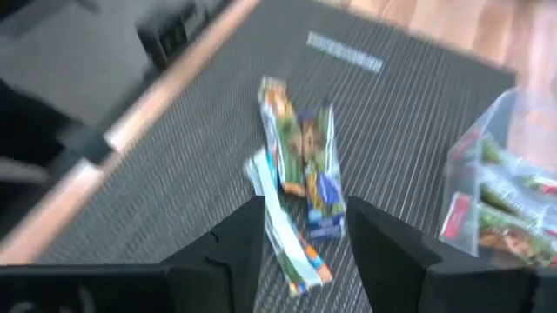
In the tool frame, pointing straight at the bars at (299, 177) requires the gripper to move down.
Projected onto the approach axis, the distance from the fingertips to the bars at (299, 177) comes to 5.6 in.
